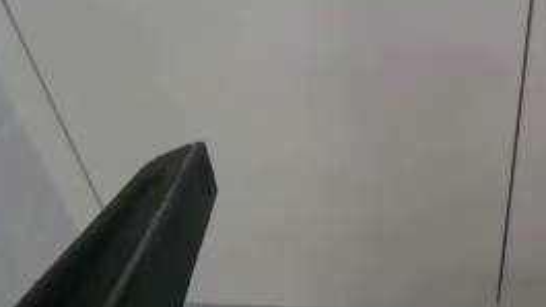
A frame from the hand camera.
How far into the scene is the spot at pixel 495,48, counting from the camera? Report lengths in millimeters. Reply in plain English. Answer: The z-distance from the camera to the spot at pixel 495,48 is 520 millimeters.
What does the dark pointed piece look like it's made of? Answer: Dark plastic or rubber, it seems.
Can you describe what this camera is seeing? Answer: A dark, tapered piece, probably part of the gripper, reaches up from the lower left. Behind it is a plain, pale surface crossed by a thin dark line on the right and a slanted line on the left. The view is fairly dim and a little blurry.
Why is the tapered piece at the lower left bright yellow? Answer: It isn't yellow; it's a dark, nearly black colour.
